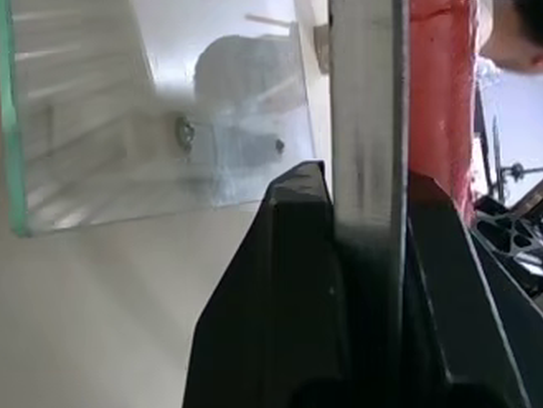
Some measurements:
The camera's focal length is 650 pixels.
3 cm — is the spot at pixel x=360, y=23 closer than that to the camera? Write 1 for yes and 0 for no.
0
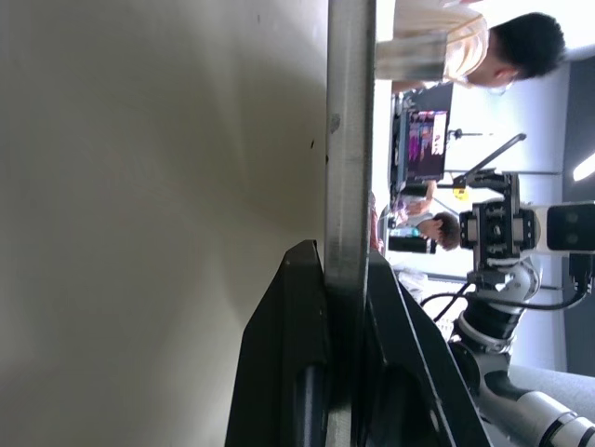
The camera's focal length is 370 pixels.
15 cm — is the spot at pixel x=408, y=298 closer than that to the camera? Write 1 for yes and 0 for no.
1
